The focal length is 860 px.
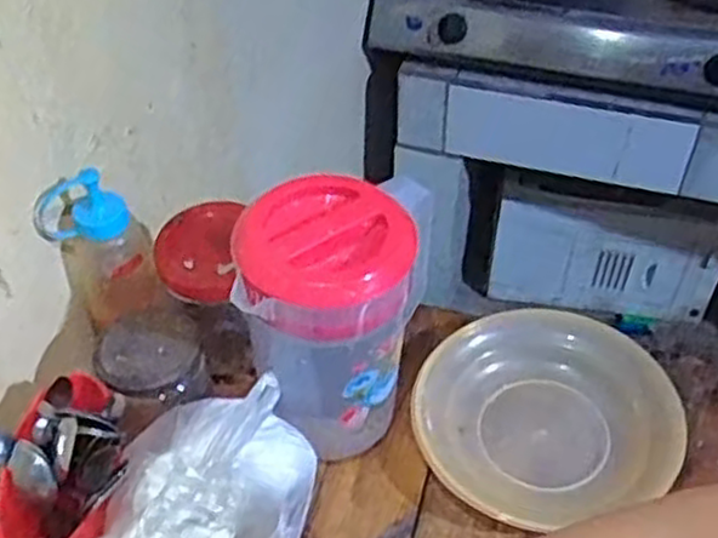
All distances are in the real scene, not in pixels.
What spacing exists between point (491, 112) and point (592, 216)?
386 millimetres

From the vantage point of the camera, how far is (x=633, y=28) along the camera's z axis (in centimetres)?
143.7

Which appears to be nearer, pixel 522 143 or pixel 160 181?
pixel 160 181

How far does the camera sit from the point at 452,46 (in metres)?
1.464

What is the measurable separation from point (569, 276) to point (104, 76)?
131.9 cm

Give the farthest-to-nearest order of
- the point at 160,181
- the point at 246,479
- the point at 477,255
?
the point at 477,255
the point at 160,181
the point at 246,479

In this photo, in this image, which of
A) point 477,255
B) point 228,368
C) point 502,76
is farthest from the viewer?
point 477,255

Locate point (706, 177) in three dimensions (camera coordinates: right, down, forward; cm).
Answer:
(59.7, -15.7, 148.9)

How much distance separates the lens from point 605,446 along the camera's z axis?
0.761 m

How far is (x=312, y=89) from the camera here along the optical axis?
1497 millimetres

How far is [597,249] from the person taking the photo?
1795 mm

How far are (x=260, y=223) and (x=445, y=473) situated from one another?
254 mm

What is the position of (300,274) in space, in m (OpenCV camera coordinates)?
(-0.039, 0.004, 0.575)

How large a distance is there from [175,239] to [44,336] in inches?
5.50

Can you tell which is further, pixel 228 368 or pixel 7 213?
pixel 228 368

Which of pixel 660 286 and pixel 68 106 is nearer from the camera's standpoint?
pixel 68 106

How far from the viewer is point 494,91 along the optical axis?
147.1 centimetres

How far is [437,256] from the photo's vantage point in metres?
1.765

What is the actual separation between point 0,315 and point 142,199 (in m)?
0.231

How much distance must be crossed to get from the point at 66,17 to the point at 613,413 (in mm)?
572

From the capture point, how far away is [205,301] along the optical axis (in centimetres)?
71.9

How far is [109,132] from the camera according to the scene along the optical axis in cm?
76.5

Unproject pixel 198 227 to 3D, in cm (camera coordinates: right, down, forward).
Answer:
(-13.9, -3.6, 74.4)
